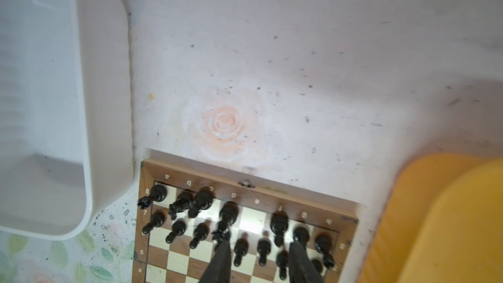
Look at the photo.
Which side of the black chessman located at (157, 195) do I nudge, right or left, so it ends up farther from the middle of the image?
right
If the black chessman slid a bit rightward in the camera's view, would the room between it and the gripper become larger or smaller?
smaller
